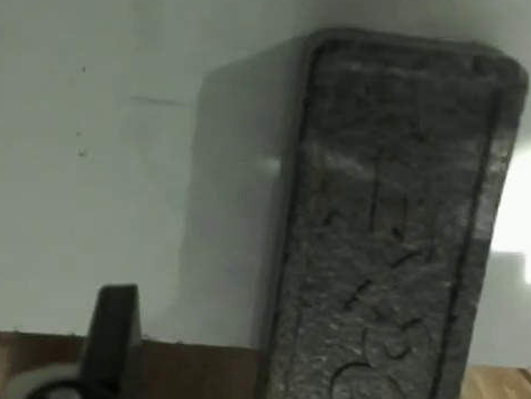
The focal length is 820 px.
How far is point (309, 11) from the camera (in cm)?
22.1
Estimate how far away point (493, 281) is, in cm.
23.1
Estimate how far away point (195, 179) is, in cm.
23.4
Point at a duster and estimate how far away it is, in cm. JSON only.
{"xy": [394, 260], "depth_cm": 21.8}
